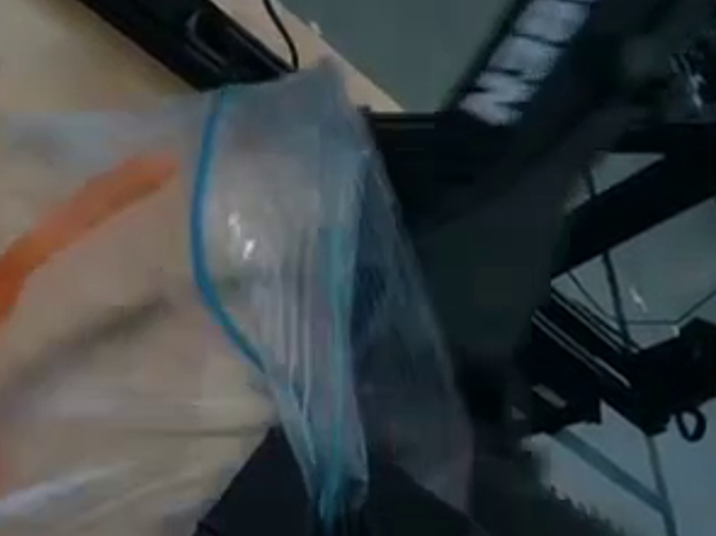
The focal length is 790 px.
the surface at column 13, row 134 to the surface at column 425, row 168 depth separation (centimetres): 14.9
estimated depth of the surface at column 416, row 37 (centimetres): 293.2
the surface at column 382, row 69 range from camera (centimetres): 260.1
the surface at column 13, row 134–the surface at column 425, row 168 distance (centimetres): 25.7
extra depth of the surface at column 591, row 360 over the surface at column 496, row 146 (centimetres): 53.7
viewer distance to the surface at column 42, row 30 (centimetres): 46.4
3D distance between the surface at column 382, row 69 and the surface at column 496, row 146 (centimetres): 243.3
